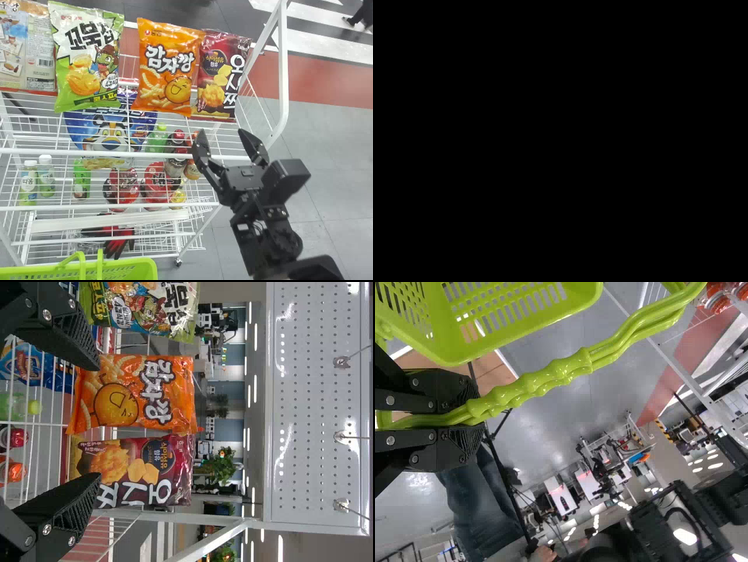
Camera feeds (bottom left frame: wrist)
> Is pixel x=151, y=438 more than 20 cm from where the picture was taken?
yes
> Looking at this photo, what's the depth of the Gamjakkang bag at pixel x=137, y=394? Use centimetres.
41.1 cm
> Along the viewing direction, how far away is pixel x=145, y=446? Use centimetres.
42.7 cm
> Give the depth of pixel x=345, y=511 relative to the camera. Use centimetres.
42.4 cm
